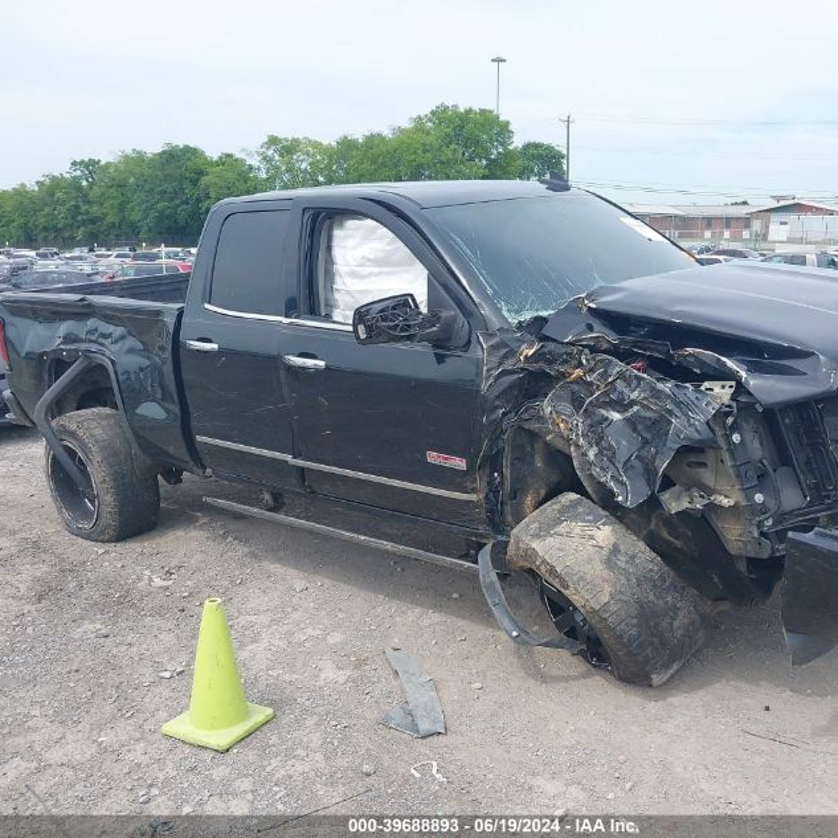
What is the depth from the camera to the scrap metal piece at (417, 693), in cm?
379.7
